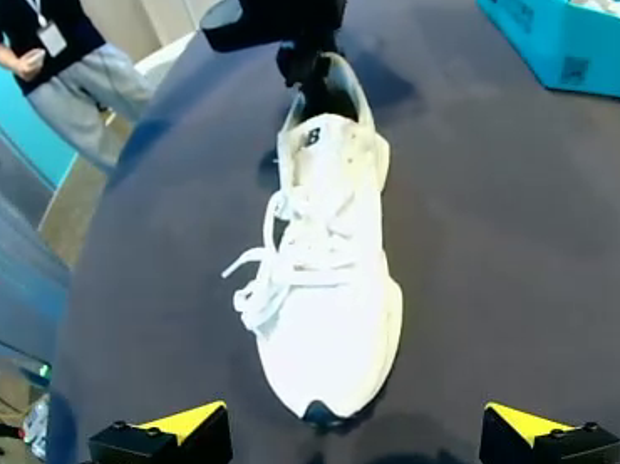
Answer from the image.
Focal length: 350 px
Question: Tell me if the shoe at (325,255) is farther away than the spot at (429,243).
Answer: no

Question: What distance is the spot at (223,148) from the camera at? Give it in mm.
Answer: about 434 millimeters

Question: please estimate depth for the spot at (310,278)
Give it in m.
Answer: about 0.215 meters

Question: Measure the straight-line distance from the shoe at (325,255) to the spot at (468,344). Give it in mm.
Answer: about 130 millimeters

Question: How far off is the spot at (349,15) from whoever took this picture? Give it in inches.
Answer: about 24.0 inches

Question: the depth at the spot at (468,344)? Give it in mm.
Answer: about 238 millimeters

